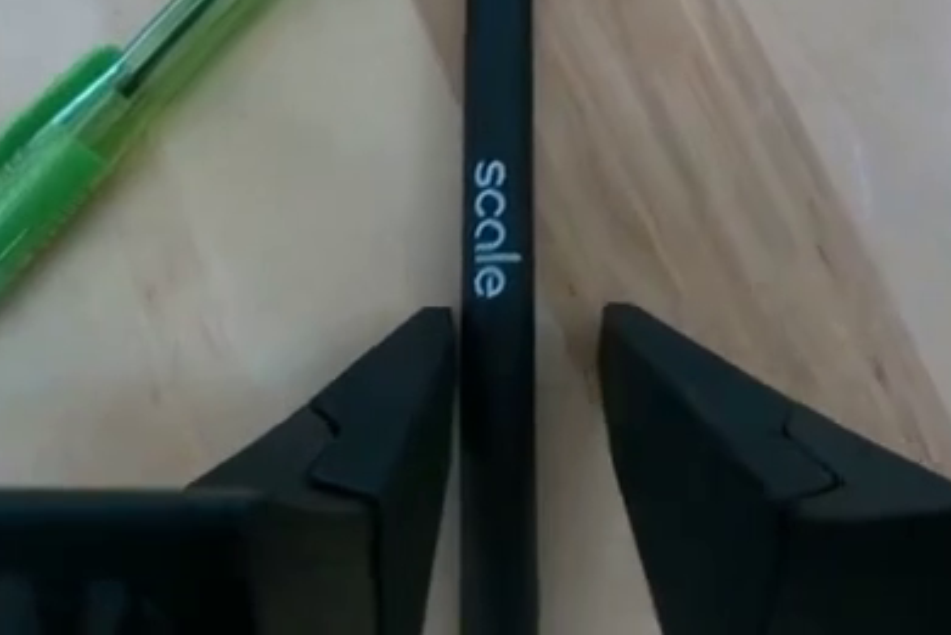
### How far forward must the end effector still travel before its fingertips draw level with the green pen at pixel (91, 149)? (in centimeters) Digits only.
0.7

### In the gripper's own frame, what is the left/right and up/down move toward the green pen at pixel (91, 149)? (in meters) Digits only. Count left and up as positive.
+0.060, +0.026

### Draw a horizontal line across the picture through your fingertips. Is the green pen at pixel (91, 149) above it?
yes

